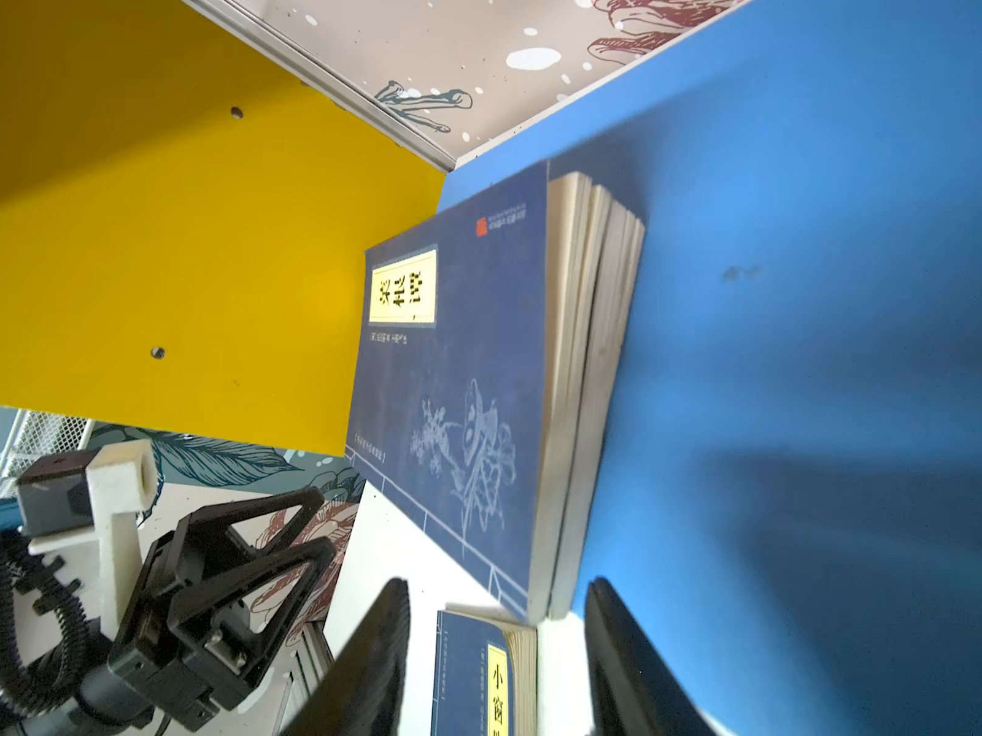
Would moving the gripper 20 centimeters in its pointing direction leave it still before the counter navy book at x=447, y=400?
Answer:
no
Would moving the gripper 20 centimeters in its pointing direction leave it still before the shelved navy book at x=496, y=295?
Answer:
no
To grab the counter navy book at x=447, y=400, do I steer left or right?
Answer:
left
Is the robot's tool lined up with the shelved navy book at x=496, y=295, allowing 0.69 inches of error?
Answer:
no
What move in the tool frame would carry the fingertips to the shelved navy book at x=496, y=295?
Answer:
0.2 centimeters to the right, 4.2 centimeters up, 7.8 centimeters forward
